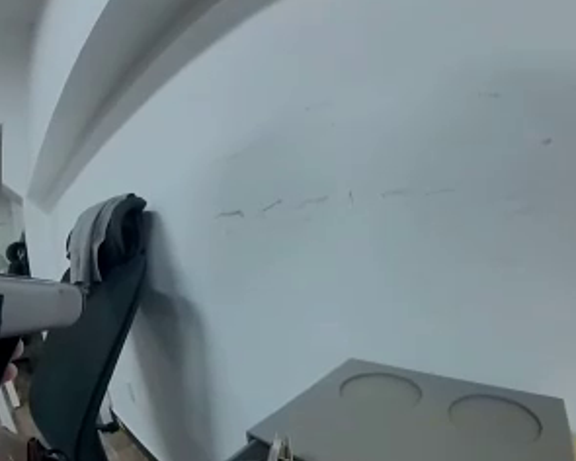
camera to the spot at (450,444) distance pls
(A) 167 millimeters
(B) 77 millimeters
A
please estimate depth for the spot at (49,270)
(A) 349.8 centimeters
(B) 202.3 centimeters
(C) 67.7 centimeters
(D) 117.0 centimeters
B
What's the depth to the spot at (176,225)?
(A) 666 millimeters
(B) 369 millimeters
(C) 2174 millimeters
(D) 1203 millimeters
A
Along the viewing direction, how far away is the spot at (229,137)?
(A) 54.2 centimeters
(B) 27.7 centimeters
A
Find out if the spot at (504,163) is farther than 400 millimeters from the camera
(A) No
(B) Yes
A
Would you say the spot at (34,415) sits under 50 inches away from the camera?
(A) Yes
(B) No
A
